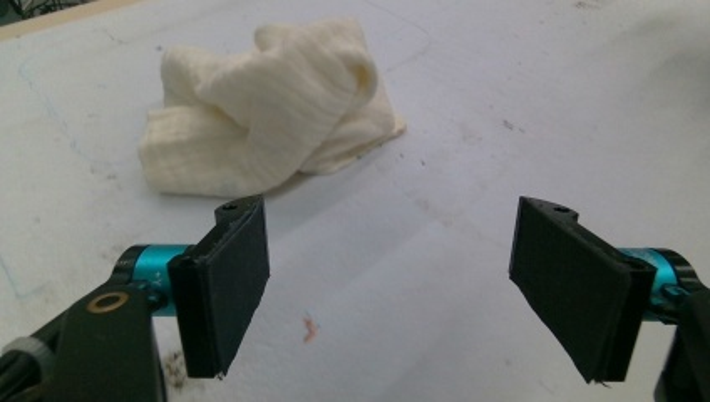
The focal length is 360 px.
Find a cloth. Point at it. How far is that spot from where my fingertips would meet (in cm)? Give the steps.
Where the fingertips would meet: at (388, 221), depth ≈ 11.2 cm
Cloth: at (277, 111), depth ≈ 16.9 cm
Forward = object depth - fingertip depth = 16.9 - 11.2 = 5.7 cm
Right of the fingertips ≈ -4.6 cm
Down from the fingertips ≈ -4.8 cm
Total distance = sqrt(forward^2 + right^2 + down^2) = sqrt(5.7^2 + (-4.6)^2 + (-4.8)^2) = 8.8 cm
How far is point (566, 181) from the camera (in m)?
0.222
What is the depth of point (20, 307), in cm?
16.0
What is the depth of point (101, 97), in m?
0.260
